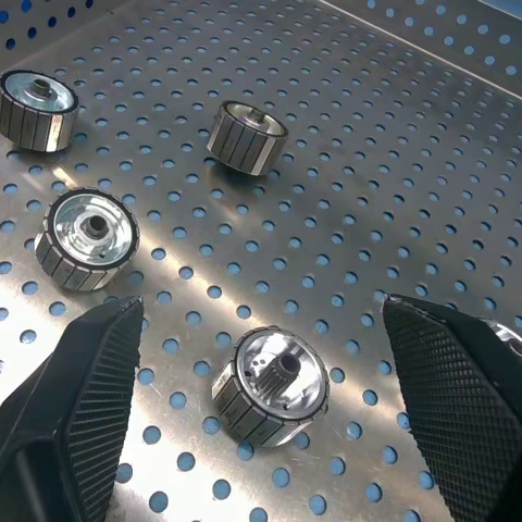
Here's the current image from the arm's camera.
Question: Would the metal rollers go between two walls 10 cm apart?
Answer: Yep

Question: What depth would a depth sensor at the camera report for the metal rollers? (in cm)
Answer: ~14.5 cm

